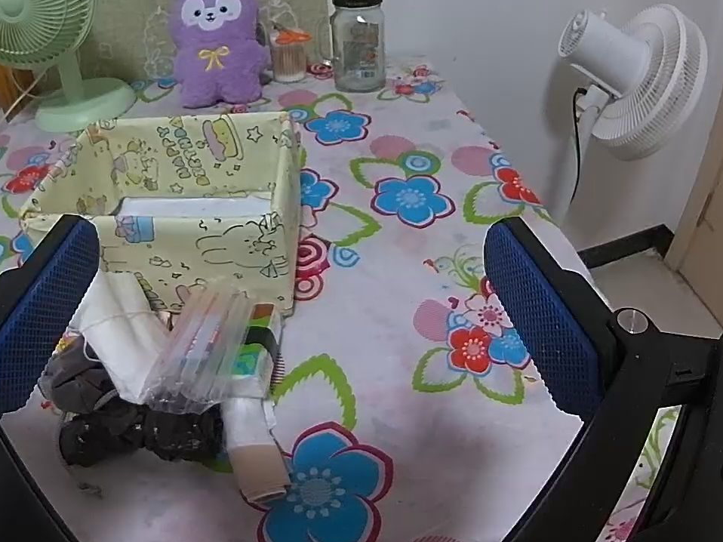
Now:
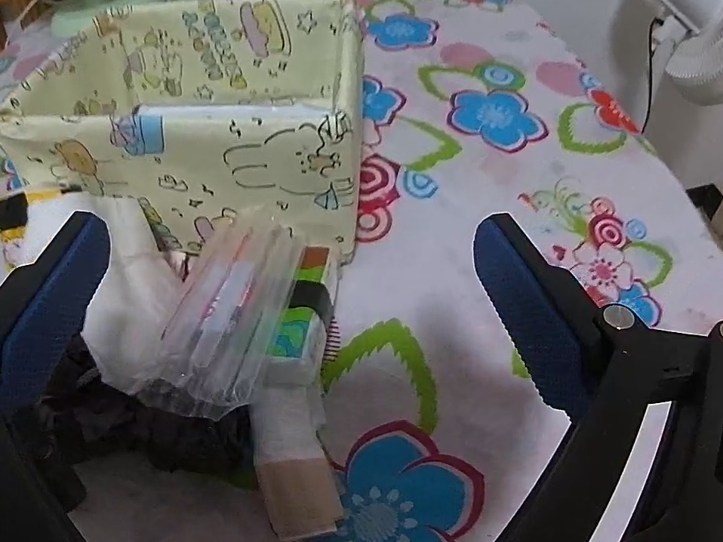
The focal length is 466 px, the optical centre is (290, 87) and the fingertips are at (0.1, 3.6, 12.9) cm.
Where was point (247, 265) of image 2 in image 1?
[215, 317]
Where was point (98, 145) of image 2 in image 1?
[106, 236]
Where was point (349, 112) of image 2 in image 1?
[281, 211]
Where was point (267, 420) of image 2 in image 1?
[233, 419]
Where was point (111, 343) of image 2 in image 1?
[125, 370]
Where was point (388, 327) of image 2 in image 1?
[319, 360]
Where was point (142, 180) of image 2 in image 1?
[137, 260]
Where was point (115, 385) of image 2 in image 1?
[129, 399]
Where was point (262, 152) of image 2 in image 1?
[222, 240]
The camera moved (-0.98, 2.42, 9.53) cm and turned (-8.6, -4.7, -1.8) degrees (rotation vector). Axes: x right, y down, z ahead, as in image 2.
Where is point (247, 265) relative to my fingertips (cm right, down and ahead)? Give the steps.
Match in image 1: (215, 317)
Lens distortion: too large to triangulate
Depth by eye ≈ 19.6 cm
Right of the camera ≈ -1.9 cm
Down from the camera ≈ 7.9 cm
From the fingertips = (right, down, depth) − fingertips = (-1.9, 7.9, 19.6) − (0.1, 3.6, 12.9) = (-2.0, 4.3, 6.7) cm
Is that point where the fingertips would close? no
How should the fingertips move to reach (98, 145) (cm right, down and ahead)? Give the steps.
Match in image 1: (106, 236)
Lens distortion: too large to triangulate
Depth by eye ≈ 20.9 cm
Right of the camera ≈ -9.2 cm
Down from the camera ≈ 2.8 cm
From the fingertips = (right, down, depth) − fingertips = (-9.2, 2.8, 20.9) − (0.1, 3.6, 12.9) = (-9.3, -0.8, 8.0) cm
Is that point where the fingertips would close? no
